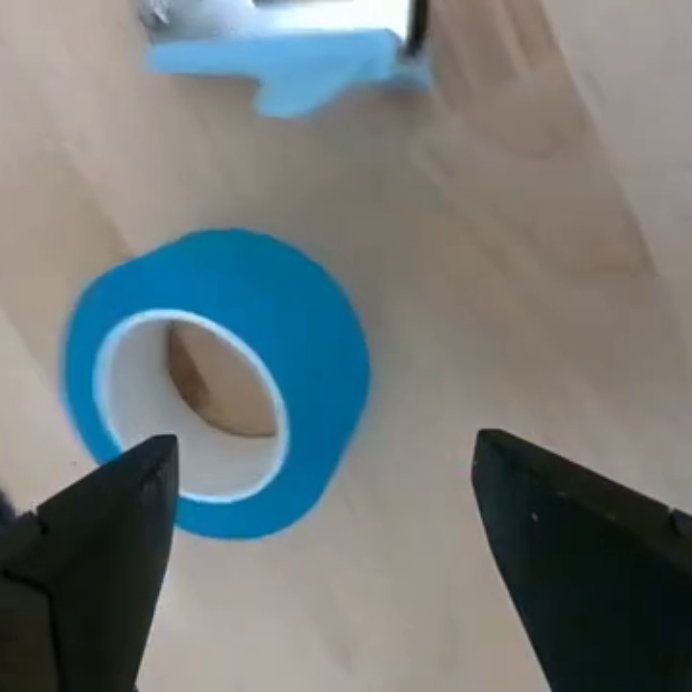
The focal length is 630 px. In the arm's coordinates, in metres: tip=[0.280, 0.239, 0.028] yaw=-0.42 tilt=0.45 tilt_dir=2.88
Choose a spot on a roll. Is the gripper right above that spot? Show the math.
Roll: at (229, 281)
Going straight down, the gripper lands at: (335, 441)
Offset right in the image ≈ -0.023 m
Offset up in the image ≈ 0.026 m
Image right, in the arm's axes = (cos(yaw), sin(yaw)) = (cos(-0.42), sin(-0.42)) = (0.913, -0.408)
Image up, in the arm's axes = (-sin(yaw), cos(yaw)) = (0.408, 0.913)
Move = offset right × image right + offset up × image up = -0.023 × (0.913, -0.408) + 0.026 × (0.408, 0.913) = (-0.010, 0.033) m
Goal = tip + move = (0.280, 0.239) + (-0.010, 0.033) = (0.270, 0.272) m
Distance to move = √((-0.010)² + 0.033²) = 0.034 m
Lined up (within 0.02 m)? 0.034 ≥ 0.02, so no
